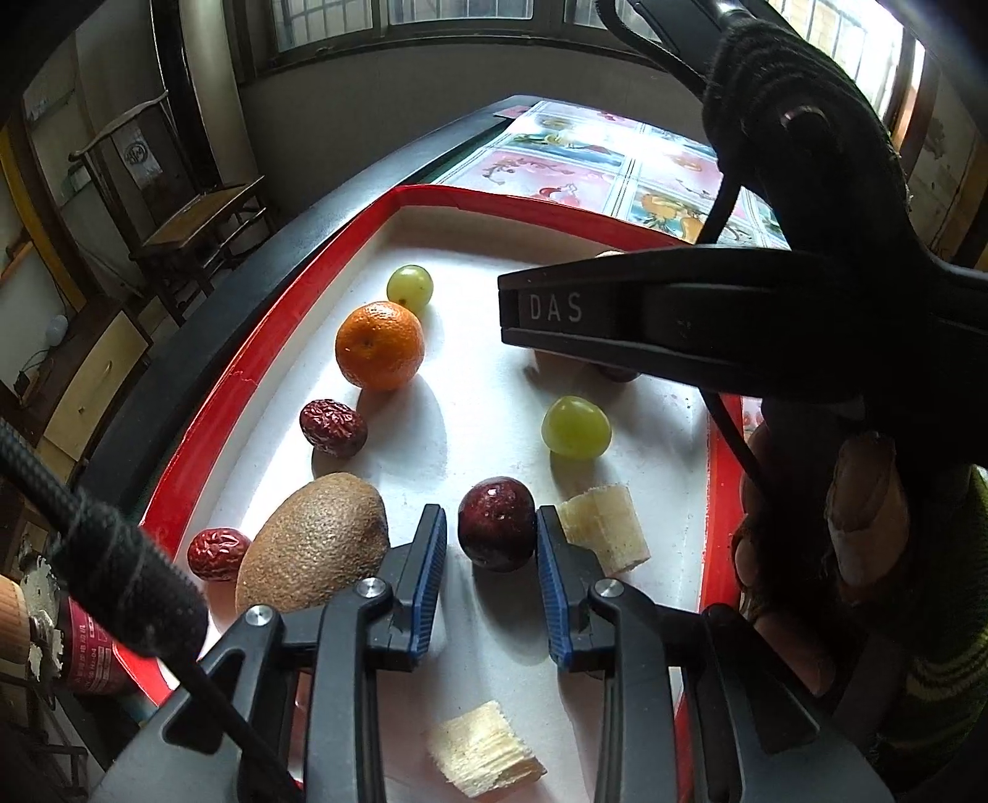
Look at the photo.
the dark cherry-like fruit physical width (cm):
2.4
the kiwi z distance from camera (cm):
8.9
